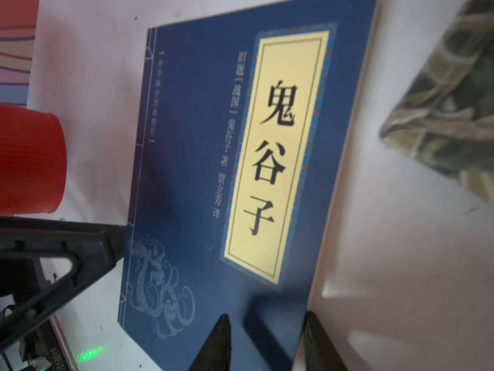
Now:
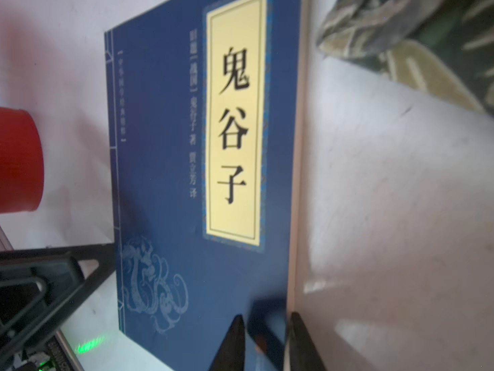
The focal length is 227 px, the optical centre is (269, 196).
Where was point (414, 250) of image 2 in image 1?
[463, 356]
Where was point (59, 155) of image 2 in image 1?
[83, 164]
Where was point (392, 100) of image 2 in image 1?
[455, 196]
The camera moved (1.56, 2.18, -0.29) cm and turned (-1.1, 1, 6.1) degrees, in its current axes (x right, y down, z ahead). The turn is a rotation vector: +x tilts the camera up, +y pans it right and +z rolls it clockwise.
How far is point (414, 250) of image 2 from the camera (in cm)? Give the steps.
In image 1: (463, 356)
Lens distortion: small, but non-square pixels can throw off triangulation
Depth by eye ≈ 7.5 cm
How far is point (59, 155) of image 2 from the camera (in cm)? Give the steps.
In image 1: (83, 164)
Lens distortion: small
Without the rotation = (83, 164) rotated by (1.1, -1, -6.1) degrees = (73, 180)
Disparity in y = 180 - 155 = 25 px
Pixels from centre = 180 - 196 = -16 px
Depth = (focal length * move down - pixels from centre * move ahead) / disparity = (227 * 2.18 - (-16) * (-0.29)) / 25 = (494.86 - 4.64) / 25 = 490.22 / 25 = 19.6 cm
